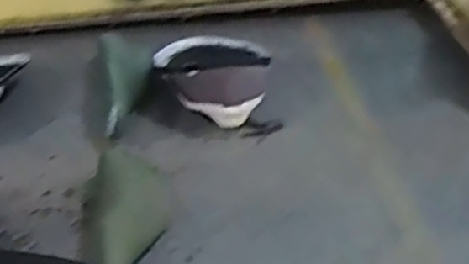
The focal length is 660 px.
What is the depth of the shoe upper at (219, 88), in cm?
96.6
